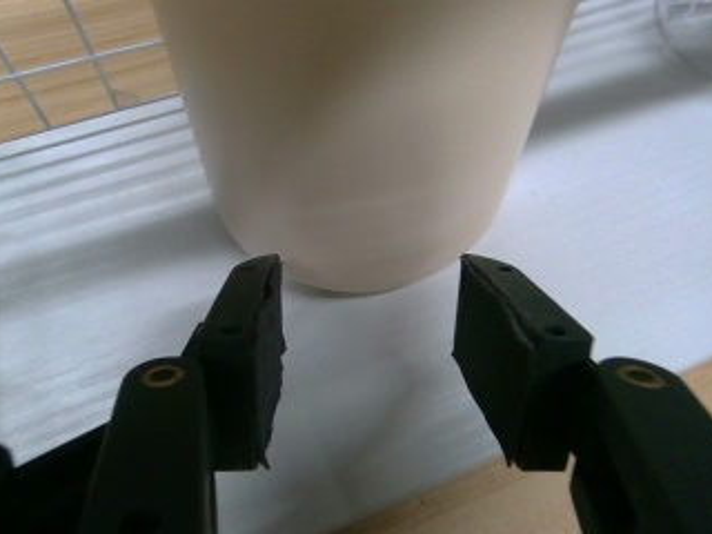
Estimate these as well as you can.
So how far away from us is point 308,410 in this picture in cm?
11.8 cm
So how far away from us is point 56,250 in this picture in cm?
13.8 cm
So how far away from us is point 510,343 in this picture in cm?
7.6 cm
